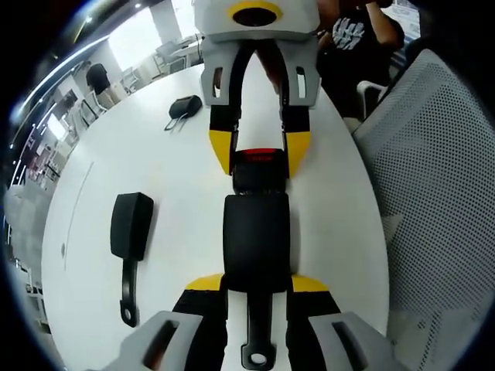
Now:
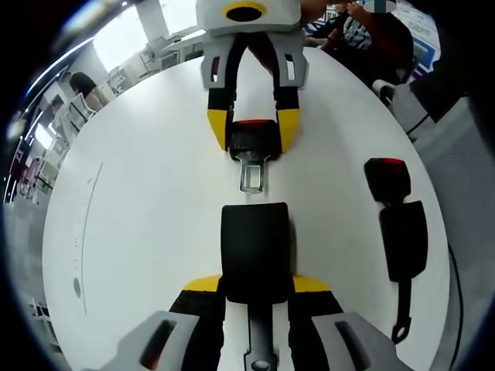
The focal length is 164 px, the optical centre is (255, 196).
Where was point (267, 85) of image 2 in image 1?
hidden
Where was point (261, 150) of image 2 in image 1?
moved
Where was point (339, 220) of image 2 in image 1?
[195, 204]
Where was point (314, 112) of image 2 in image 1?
hidden
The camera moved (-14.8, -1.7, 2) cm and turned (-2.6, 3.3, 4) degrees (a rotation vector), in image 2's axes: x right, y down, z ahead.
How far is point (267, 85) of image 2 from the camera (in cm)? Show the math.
In image 1: hidden, so can't triangulate
Depth by eye ~ 23.6 cm
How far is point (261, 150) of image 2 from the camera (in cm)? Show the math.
In image 1: it moved, so can't triangulate
Depth by eye ~ 15.3 cm
